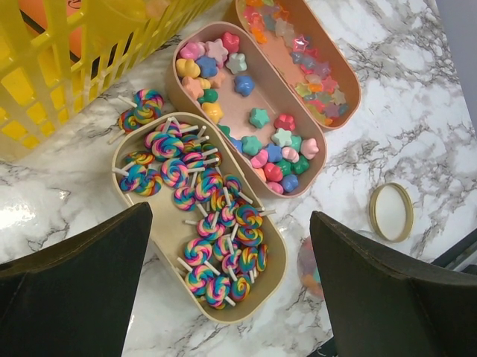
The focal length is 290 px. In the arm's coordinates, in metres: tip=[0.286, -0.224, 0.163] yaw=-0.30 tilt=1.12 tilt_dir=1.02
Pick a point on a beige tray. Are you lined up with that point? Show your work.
Beige tray: pixel (171, 234)
Where the gripper would land, going straight down: (164, 227)
Gap right in the image ≈ 0.007 m
Gap up in the image ≈ -0.007 m
Image right, in the arm's axes = (cos(yaw), sin(yaw)) = (cos(-0.30), sin(-0.30)) = (0.955, -0.296)
Image up, in the arm's axes = (-sin(yaw), cos(yaw)) = (0.296, 0.955)
Move = gap right × image right + gap up × image up = 0.007 × (0.955, -0.296) + (-0.007) × (0.296, 0.955) = (0.005, -0.009) m
Goal = tip + move = (0.286, -0.224) + (0.005, -0.009) = (0.291, -0.233) m
Length of the move = √(0.005² + (-0.009)²) = 0.010 m
Lined up (within 0.02 m)? 0.010 < 0.02, so yes
